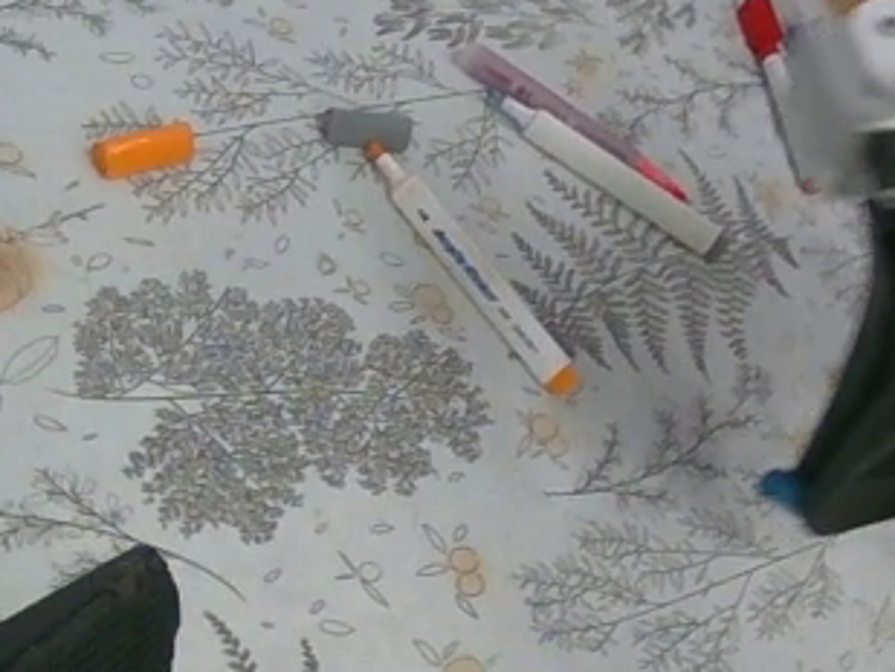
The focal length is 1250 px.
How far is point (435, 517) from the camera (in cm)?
39.1
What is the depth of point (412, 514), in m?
0.388
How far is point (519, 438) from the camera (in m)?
0.420
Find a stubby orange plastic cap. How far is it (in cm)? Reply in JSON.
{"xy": [140, 149], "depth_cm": 38.9}
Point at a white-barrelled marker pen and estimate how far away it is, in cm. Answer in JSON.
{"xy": [467, 267], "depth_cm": 43.3}
